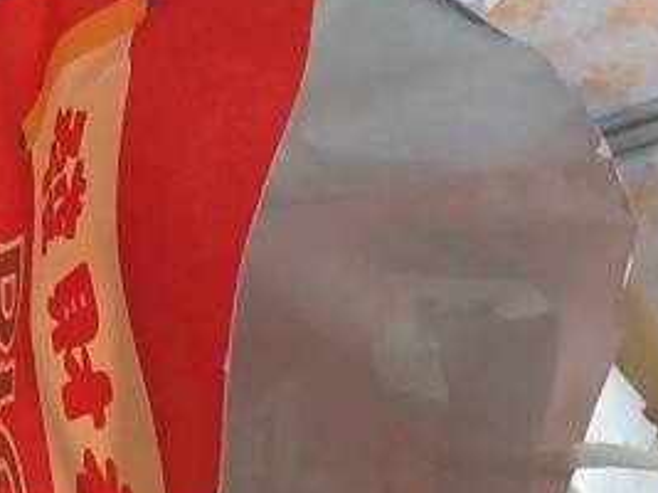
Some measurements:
> How much extra distance from the camera does the surface at <646, 440> have compared with the surface at <188, 134>? Use millimetres. Roughly is fine. Use a full sentence.
Along the depth axis, the surface at <646, 440> lies beyond the surface at <188, 134> by 656 millimeters.
> Guess how far the surface at <141, 297> is from the lens. Use millimetres. Roughly is fine. Use a full sentence.
The distance from the camera to the surface at <141, 297> is 100 millimeters.
> From this vantage point, how far off is the surface at <232, 181>? Use millimetres. Roughly is fine. Use a full sentence.
The image puts the surface at <232, 181> at a depth of 97 millimeters.
> Please report the distance between the lens and the surface at <279, 40>. Use millimetres. Roughly is fine. Use a full sentence.
In this image, the depth of the surface at <279, 40> is roughly 102 millimeters.
> How far does the surface at <218, 99> lie from the point of view of this shot? Use millimetres. Roughly is fine. Use a full sentence.
Relative to the camera, the surface at <218, 99> sits at a depth of 102 millimeters.
